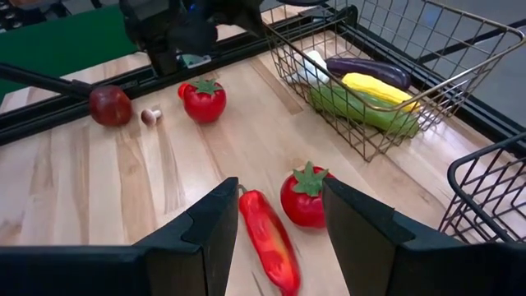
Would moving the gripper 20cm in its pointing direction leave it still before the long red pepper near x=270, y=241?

No.

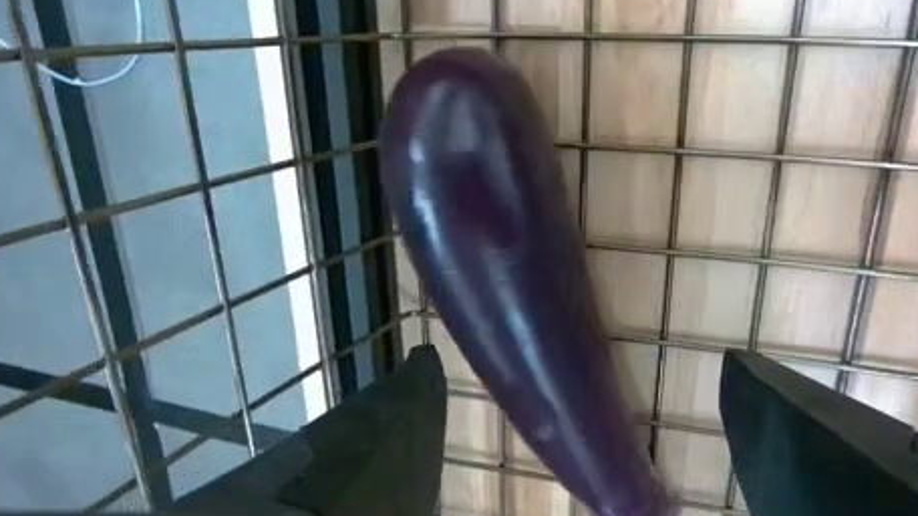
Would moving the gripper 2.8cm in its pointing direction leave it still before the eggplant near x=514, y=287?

Yes.

